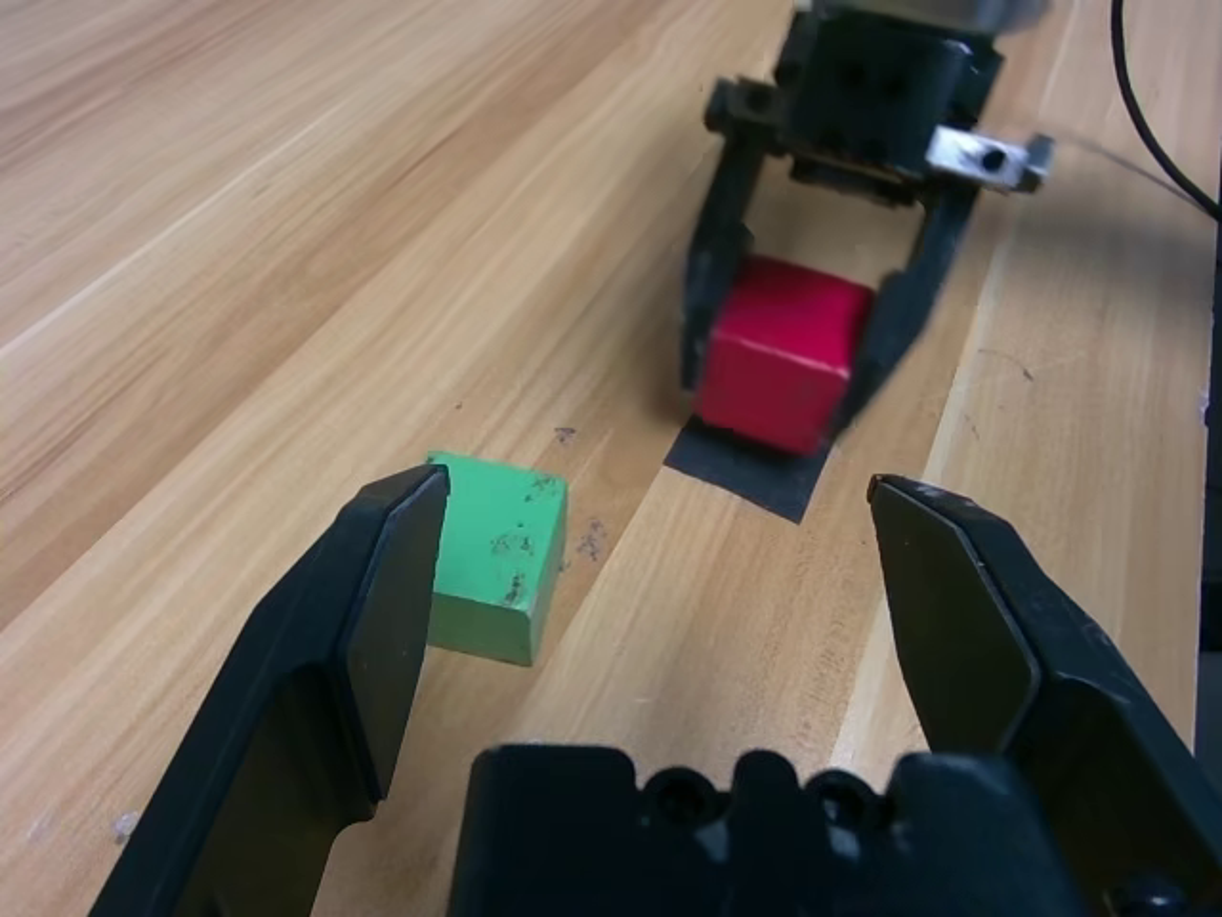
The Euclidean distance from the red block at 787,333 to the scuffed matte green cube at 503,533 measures 9.6 centimetres.
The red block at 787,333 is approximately 3.9 centimetres in width.
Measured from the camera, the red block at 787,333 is 21.1 centimetres away.
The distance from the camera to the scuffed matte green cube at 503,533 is 18.8 centimetres.
